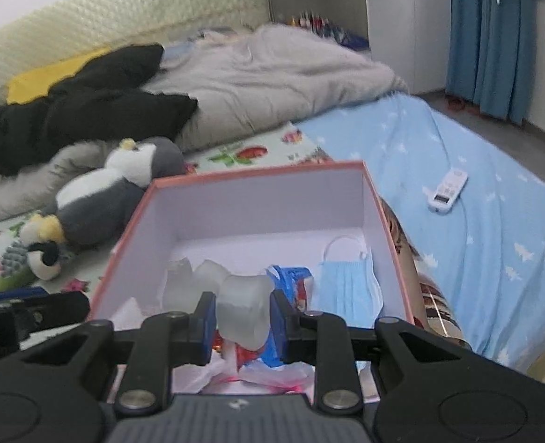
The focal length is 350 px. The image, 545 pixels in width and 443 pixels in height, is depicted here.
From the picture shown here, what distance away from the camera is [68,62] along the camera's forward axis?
1.495 metres

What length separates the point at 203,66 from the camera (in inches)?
40.09

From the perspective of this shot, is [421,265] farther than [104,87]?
No

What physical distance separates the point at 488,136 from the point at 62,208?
2.133 m

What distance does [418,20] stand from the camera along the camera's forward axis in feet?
5.673

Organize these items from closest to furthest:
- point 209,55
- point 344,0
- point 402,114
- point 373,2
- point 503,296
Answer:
point 503,296
point 402,114
point 209,55
point 373,2
point 344,0

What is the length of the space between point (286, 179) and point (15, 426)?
446 mm

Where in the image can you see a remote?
(448, 189)

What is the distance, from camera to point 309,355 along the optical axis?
10.2 cm

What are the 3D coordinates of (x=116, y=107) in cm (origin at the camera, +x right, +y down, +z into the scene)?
(-32.8, -24.4, 65.9)

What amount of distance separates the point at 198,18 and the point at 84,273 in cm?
170.4

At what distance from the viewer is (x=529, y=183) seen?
1.826ft

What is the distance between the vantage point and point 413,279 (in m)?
0.319

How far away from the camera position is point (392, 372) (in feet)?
0.255

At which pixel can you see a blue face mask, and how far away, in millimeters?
(349, 287), 425 millimeters

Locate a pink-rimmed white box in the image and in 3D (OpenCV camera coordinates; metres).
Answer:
(258, 203), at (-0.020, -0.026, 0.500)

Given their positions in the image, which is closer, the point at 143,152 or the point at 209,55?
the point at 143,152

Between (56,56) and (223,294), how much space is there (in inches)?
79.43

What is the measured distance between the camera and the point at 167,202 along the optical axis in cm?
49.9

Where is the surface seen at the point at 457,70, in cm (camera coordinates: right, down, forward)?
(129.4, -101.8, 198.2)
